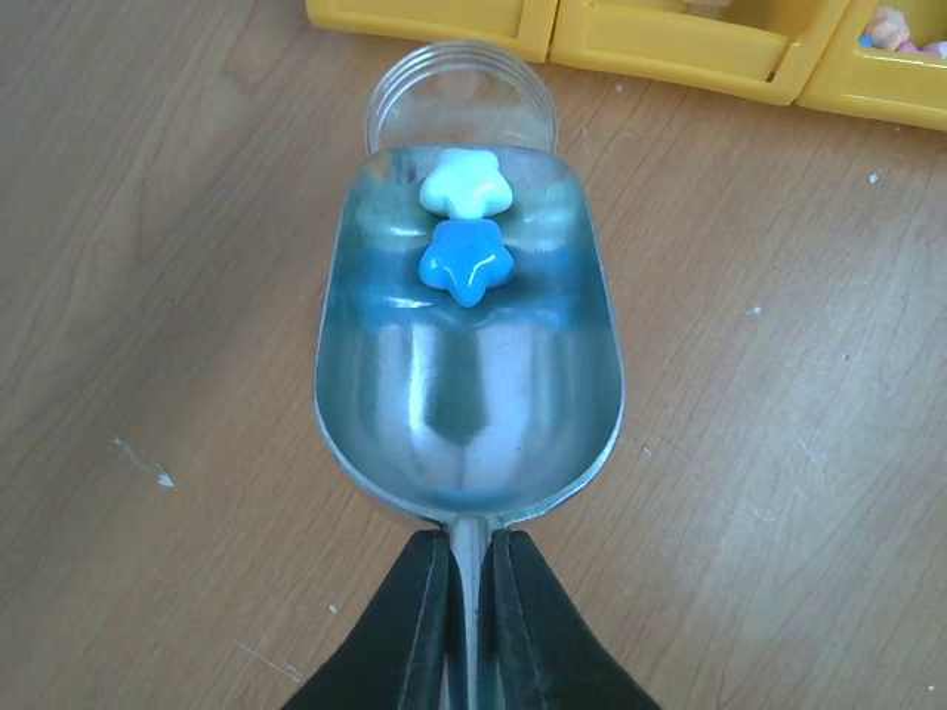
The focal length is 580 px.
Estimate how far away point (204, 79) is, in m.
0.31
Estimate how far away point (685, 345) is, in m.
0.29
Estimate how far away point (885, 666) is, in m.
0.28
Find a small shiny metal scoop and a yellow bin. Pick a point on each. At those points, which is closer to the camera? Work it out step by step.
Small shiny metal scoop: at (471, 417), depth ≈ 11.9 cm
Yellow bin: at (758, 52), depth ≈ 26.2 cm
Compare the depths: 11.9 < 26.2
Closer to the camera: small shiny metal scoop
